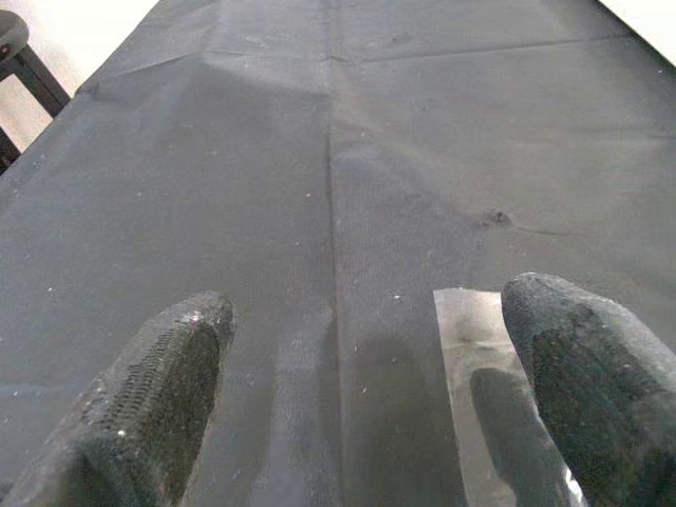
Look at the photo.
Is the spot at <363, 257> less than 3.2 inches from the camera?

no

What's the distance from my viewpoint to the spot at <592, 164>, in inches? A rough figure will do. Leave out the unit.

7

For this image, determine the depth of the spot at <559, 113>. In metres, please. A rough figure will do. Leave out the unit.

0.21

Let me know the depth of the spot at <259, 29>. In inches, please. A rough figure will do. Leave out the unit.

13

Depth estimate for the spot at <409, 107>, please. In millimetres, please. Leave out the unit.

229

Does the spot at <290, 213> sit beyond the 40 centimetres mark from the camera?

no

